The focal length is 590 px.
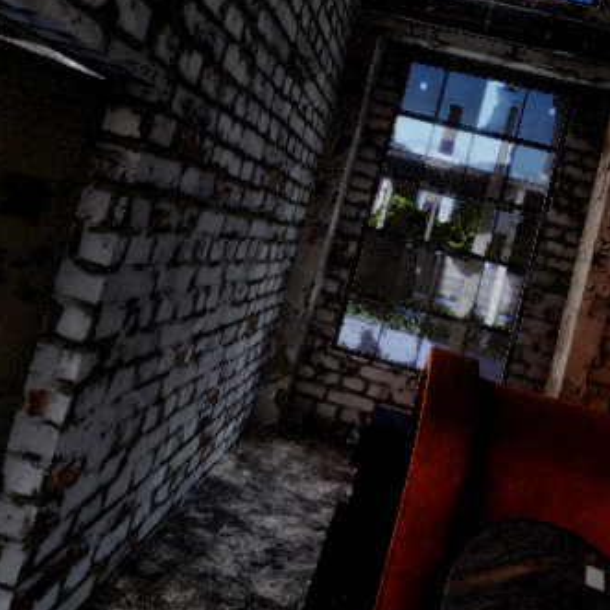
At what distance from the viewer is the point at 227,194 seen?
5.41 meters

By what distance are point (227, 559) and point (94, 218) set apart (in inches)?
155

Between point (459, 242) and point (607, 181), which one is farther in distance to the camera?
point (459, 242)

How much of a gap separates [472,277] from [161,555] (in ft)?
44.7

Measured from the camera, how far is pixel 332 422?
10.1 meters

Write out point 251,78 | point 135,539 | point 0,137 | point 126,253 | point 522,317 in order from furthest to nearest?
1. point 522,317
2. point 135,539
3. point 251,78
4. point 126,253
5. point 0,137

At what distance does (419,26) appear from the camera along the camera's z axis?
8264mm

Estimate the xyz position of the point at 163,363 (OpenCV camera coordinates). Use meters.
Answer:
(-1.14, 0.43, 5.23)

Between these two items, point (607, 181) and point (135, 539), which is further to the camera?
point (607, 181)

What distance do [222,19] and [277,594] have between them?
503 cm

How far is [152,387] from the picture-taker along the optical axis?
5169 mm

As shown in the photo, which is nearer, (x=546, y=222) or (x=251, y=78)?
(x=251, y=78)

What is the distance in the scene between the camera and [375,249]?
3189 cm

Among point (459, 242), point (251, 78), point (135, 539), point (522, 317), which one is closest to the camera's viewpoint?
point (251, 78)

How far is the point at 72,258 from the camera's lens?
3.84m

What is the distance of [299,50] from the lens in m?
6.13

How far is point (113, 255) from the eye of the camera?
3807mm

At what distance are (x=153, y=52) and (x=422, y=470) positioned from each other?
3.94 m

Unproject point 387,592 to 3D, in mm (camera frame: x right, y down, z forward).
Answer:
(731, 2322, 5377)

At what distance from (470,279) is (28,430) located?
1548cm

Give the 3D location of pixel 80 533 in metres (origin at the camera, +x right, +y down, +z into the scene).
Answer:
(-1.54, 1.54, 4.75)

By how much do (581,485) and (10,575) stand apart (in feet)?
14.2

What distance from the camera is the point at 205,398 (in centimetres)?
678
